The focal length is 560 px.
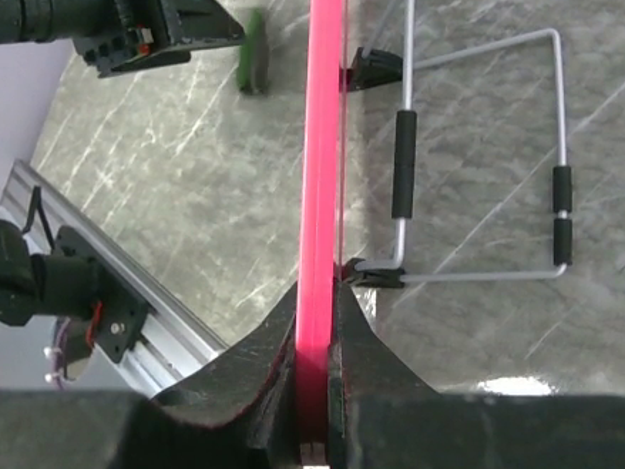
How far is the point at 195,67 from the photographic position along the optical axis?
56.5 centimetres

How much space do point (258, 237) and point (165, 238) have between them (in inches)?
5.03

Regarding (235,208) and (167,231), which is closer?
(235,208)

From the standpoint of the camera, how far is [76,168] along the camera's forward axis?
2.268ft

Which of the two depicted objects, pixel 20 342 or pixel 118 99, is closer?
pixel 118 99

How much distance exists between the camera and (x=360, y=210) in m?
0.408

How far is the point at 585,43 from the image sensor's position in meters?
0.321

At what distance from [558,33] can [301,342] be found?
0.309 m

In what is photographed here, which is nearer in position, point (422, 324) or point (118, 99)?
point (422, 324)

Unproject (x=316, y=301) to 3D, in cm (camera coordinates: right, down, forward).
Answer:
(0.1, 1.3, 10.8)

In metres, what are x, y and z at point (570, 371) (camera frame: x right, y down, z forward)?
(0.142, 0.075, 0.301)

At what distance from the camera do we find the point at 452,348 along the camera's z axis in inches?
13.68

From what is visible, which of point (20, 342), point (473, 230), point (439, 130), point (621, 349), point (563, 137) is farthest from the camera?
point (20, 342)

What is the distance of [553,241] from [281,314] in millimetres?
247

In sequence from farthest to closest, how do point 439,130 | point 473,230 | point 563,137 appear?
point 439,130 → point 473,230 → point 563,137

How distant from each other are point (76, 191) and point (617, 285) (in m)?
0.600

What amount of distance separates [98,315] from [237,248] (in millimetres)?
195

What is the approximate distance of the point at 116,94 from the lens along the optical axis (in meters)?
0.658

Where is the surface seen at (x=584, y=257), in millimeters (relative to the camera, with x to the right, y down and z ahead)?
(152, 13, 305)

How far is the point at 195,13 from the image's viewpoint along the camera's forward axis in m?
0.395

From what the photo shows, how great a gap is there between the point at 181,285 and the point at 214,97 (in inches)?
7.12

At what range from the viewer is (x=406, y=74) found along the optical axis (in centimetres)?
37.2

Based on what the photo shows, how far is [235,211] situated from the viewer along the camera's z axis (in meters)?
0.494
